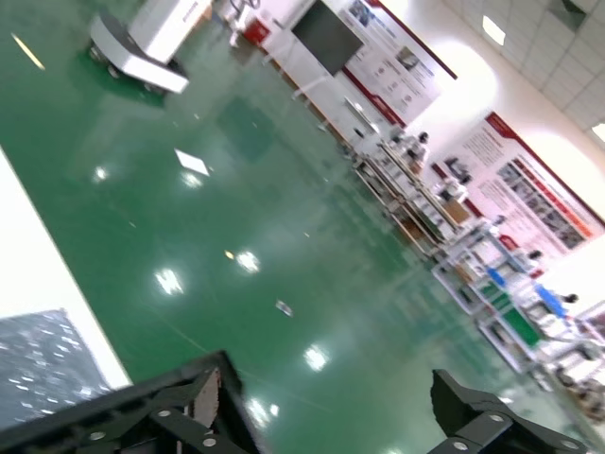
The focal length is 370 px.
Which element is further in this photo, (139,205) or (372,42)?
(372,42)

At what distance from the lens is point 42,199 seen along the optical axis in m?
1.548

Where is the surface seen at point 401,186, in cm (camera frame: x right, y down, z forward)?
(161.5, -71.3, 619.3)

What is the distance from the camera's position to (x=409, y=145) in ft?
21.031

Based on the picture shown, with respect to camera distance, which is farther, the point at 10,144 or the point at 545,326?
the point at 545,326

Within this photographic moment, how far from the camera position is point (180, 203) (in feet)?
7.489

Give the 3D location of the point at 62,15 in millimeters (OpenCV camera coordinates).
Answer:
(-1858, -1644, 2816)

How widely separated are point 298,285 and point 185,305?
42.16 inches

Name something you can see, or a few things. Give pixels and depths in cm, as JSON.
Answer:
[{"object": "packaging", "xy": [43, 365], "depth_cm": 46.3}]

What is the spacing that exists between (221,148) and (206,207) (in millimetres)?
1033

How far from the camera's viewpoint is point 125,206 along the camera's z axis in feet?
6.242

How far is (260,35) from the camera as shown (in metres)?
7.175

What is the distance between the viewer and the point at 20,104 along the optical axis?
183.9 cm

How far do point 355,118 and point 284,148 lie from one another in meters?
2.826

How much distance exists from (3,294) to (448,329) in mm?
4826

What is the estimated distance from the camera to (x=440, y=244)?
5.933 meters

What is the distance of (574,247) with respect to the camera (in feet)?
18.753

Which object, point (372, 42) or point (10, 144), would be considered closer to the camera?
point (10, 144)
